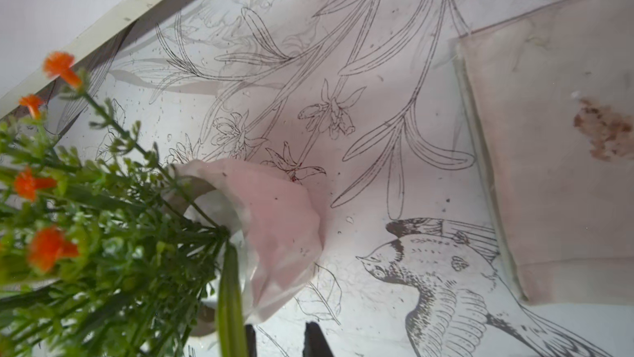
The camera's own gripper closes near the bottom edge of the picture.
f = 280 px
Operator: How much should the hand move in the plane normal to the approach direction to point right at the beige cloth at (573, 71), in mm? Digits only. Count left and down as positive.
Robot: (-135, -74)
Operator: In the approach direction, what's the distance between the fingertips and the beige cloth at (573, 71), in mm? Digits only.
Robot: 73
